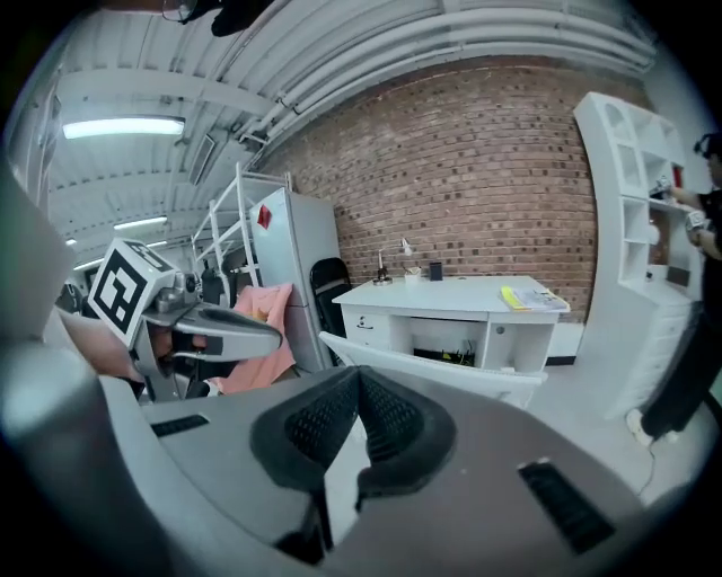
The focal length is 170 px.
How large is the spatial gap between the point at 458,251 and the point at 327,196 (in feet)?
4.224

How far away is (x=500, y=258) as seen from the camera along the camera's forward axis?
39.10 inches

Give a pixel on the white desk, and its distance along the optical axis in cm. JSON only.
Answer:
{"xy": [452, 298], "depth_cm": 80.4}

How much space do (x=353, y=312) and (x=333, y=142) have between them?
1.606 meters

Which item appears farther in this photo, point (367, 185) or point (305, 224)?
point (367, 185)

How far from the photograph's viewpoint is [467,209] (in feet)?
3.368

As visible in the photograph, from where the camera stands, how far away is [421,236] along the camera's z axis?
4.069ft

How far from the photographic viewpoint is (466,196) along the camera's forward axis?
1005mm

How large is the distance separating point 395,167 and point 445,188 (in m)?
0.426

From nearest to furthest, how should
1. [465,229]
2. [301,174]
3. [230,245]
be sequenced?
[465,229], [301,174], [230,245]

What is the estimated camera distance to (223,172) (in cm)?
196.0

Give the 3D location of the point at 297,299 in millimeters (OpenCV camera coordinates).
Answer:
(-472, 118, 1206)

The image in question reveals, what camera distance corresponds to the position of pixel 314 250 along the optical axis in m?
1.280

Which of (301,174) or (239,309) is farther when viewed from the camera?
(301,174)

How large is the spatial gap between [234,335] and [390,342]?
94.8 centimetres

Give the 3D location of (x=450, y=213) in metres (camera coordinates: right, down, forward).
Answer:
(0.635, -0.498, 1.093)

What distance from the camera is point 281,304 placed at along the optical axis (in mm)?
1091

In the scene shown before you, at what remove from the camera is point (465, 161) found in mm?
934
